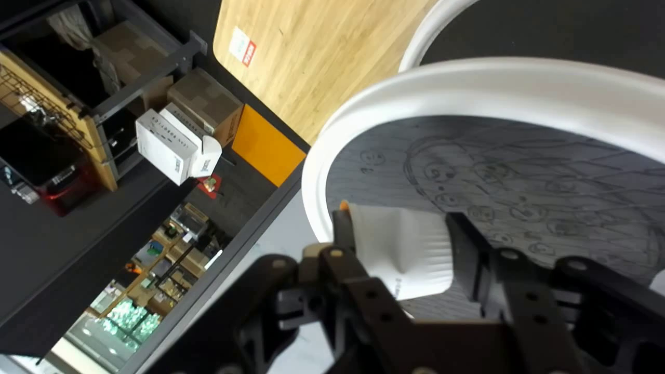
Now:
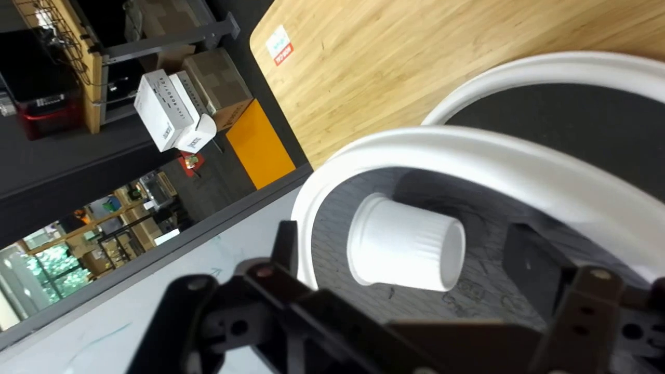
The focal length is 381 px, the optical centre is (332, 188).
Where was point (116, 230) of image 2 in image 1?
[167, 270]
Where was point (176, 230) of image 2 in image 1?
[220, 251]
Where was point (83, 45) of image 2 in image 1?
[72, 114]
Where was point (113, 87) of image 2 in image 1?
[114, 142]
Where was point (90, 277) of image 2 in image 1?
[161, 319]
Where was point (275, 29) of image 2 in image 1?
[232, 33]
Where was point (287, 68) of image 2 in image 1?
[257, 65]
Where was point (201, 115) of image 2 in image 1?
[202, 138]
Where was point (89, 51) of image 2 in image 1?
[79, 117]
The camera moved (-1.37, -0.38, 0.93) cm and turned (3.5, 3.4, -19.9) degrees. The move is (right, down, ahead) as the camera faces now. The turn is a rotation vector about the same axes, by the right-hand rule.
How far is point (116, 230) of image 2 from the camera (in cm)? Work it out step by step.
Same point in image 1: (167, 270)
Lens distortion: small
Without the rotation = (167, 270) rotated by (-3.5, -3.4, 19.9) degrees = (115, 229)
Disparity in x = 115 - 116 = -1 px, too small to triangulate
Depth ~ 414.2 cm
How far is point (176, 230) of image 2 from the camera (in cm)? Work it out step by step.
Same point in image 1: (220, 251)
Lens distortion: small
Without the rotation = (220, 251) rotated by (-3.5, -3.4, 19.9) degrees = (175, 229)
Disparity in x = 175 - 176 = -1 px, too small to triangulate
Depth ~ 392.6 cm
